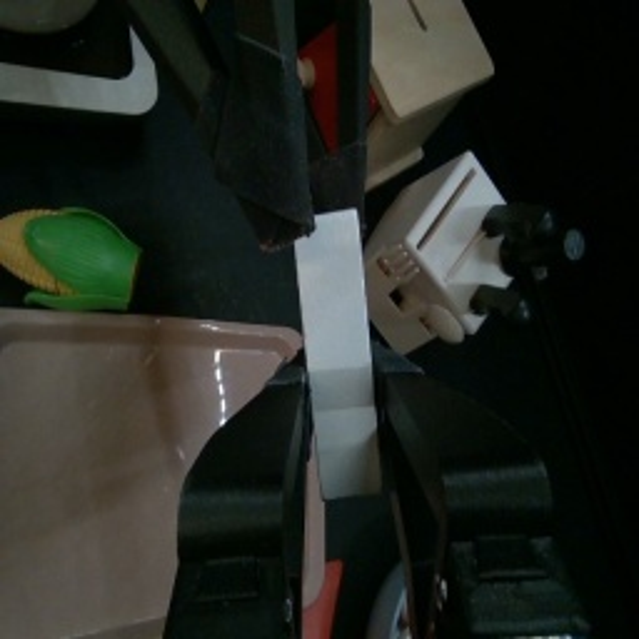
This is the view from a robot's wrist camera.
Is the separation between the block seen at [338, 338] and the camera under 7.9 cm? No.
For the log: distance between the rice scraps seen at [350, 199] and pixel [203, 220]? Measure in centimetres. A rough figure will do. No rice scraps visible.
